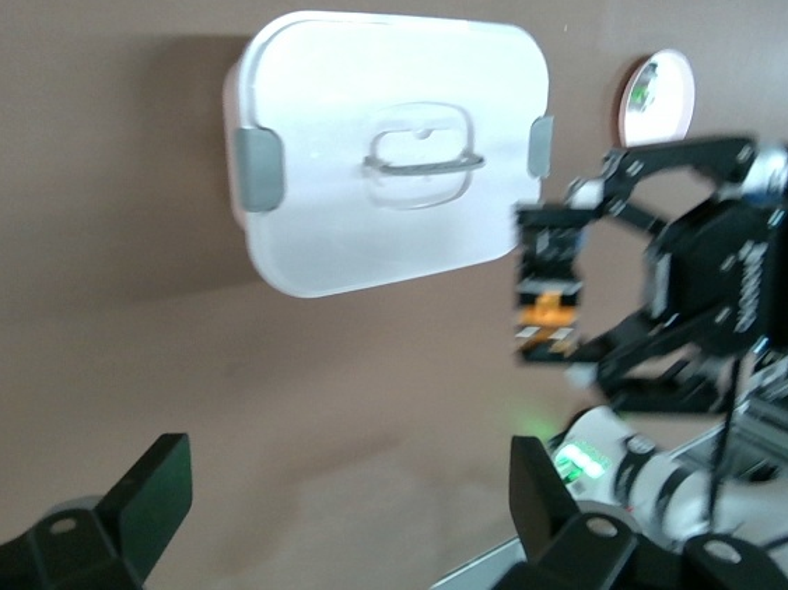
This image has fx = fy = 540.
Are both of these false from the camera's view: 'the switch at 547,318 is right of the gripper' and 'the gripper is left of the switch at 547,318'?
no
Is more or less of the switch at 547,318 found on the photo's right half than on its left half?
more
